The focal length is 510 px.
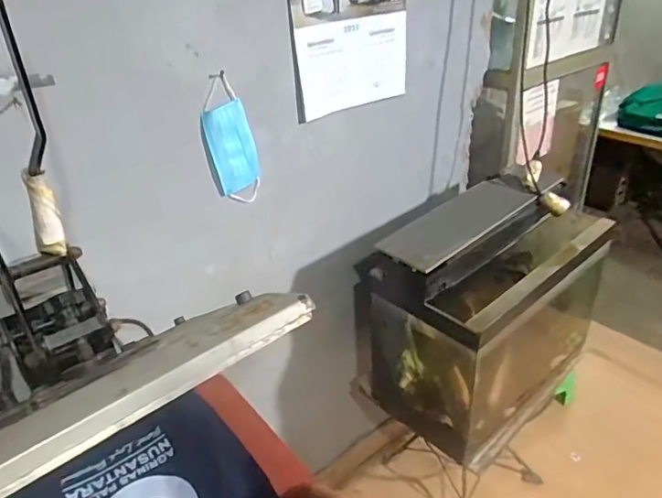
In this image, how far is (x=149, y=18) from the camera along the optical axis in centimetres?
84.1

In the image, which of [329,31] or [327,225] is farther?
[327,225]

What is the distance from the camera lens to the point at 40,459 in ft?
1.24

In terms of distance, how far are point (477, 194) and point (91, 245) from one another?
3.281ft

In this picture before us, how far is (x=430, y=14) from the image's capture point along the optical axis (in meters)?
1.30

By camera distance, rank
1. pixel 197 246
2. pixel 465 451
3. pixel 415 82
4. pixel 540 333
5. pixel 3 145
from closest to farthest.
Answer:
1. pixel 3 145
2. pixel 197 246
3. pixel 465 451
4. pixel 415 82
5. pixel 540 333

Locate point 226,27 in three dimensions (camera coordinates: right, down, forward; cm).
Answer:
(-19.1, -40.5, 92.6)

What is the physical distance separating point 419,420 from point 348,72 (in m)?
0.87

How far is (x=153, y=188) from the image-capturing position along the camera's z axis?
0.94 metres

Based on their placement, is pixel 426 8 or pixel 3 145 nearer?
pixel 3 145

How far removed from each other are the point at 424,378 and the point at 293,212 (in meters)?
0.51

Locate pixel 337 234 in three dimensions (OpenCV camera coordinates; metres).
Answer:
(0.018, -0.036, 1.296)

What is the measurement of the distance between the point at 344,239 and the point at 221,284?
1.168ft

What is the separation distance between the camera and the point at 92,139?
0.86 m

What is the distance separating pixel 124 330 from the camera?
0.91 meters

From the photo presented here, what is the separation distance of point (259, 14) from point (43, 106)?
1.374 ft

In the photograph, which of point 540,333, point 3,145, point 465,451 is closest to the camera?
point 3,145

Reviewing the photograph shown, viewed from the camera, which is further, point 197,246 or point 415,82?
point 415,82

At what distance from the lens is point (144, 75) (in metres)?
0.88

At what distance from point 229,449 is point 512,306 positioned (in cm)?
63.0

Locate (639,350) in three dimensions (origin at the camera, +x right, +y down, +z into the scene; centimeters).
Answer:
(148.2, 48.5, 243.4)

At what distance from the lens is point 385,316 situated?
1.25 m

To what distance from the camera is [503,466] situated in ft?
5.79
